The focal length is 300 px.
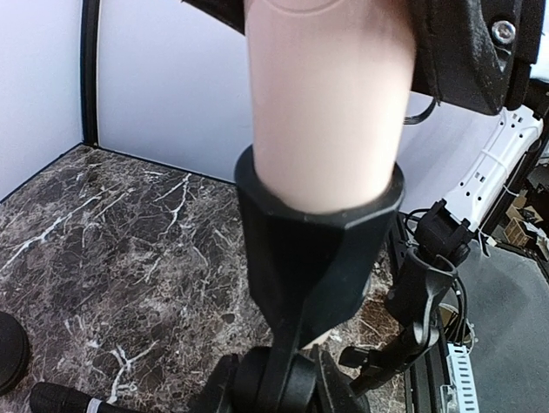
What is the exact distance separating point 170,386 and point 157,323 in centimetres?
8.1

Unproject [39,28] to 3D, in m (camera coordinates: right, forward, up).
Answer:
(-0.442, 0.369, 0.338)

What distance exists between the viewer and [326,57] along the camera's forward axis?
4.2cm

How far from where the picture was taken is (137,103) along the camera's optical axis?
599 millimetres

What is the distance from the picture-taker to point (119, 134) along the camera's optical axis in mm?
648

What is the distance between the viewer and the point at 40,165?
0.50m

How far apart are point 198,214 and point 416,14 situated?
482 millimetres

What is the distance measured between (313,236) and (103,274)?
384 mm

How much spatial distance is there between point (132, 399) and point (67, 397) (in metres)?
0.07

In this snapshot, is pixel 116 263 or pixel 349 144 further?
pixel 116 263

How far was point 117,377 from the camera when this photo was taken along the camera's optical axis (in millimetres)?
250

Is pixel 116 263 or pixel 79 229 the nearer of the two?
pixel 116 263

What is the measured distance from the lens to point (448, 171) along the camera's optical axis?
575mm

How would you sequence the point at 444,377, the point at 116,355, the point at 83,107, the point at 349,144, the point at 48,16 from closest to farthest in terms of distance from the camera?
1. the point at 349,144
2. the point at 116,355
3. the point at 444,377
4. the point at 48,16
5. the point at 83,107

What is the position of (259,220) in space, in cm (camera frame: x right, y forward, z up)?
(-0.3, 6.4, -0.3)

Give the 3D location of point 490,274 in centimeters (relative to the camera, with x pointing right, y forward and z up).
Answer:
(47.8, 53.0, -14.8)

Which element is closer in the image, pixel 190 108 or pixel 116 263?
pixel 116 263

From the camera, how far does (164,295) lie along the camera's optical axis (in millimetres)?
352

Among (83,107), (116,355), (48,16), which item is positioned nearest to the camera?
(116,355)

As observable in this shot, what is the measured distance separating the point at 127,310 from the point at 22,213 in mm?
282

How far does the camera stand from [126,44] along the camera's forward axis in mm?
525

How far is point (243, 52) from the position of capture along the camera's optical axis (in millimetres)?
512

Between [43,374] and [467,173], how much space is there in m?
0.59
